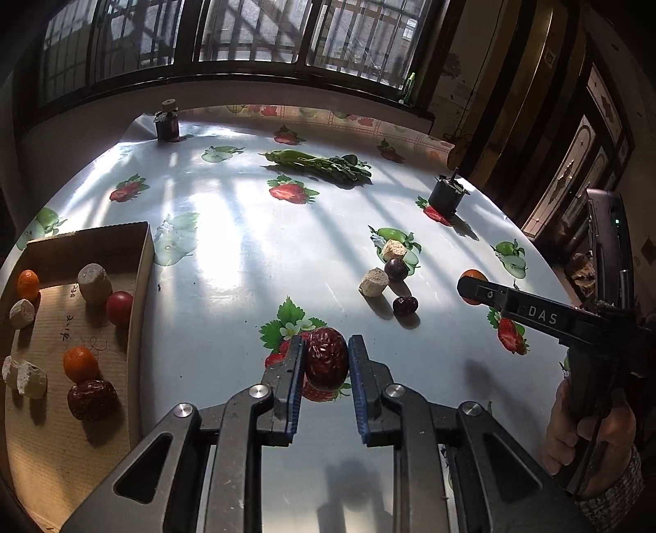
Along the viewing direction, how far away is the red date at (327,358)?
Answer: Somewhere near 0.106m.
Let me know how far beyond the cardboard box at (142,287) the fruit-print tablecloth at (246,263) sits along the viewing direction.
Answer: It's 0.070m deeper.
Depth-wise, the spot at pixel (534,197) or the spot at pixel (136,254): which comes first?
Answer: It's the spot at pixel (136,254).
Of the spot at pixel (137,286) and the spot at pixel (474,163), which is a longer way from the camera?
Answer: It would be the spot at pixel (474,163).
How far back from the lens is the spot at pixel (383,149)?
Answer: Estimated at 0.585m.
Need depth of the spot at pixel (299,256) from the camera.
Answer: Around 0.261m.
